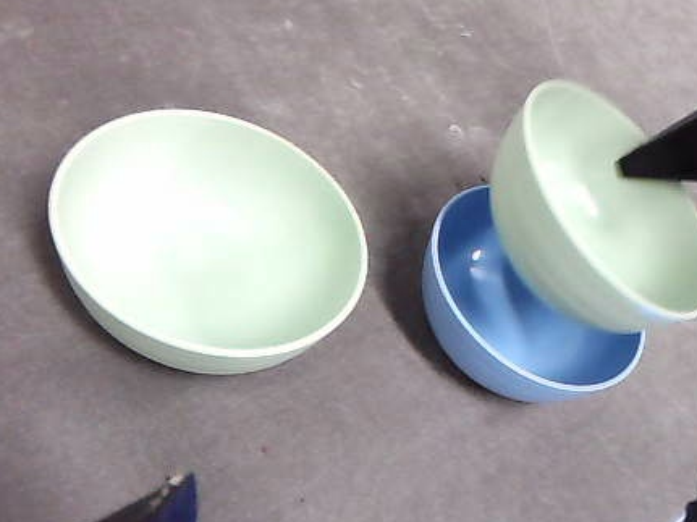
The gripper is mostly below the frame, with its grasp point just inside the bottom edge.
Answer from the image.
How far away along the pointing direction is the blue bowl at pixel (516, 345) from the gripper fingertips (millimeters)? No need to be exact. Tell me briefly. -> Estimated 299 millimeters.
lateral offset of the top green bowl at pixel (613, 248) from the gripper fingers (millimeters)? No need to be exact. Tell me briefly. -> 100 millimeters to the right, roughly.
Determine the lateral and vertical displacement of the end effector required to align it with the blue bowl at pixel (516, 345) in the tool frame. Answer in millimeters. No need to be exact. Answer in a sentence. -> Shift 42 millimeters to the right and 80 millimeters down.
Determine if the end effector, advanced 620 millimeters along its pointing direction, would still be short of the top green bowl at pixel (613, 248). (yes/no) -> No.
